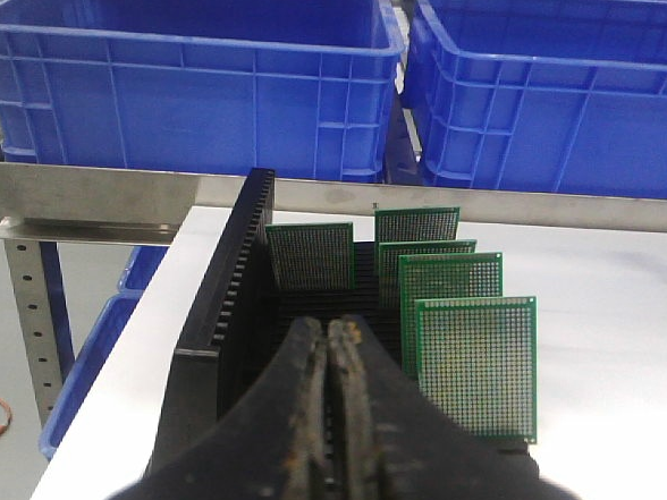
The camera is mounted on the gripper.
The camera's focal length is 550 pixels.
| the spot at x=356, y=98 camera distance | 0.551 m |
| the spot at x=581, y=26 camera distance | 0.803 m |
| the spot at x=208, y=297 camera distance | 0.288 m |
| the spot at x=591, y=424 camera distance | 0.361 m |
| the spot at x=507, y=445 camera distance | 0.293 m |
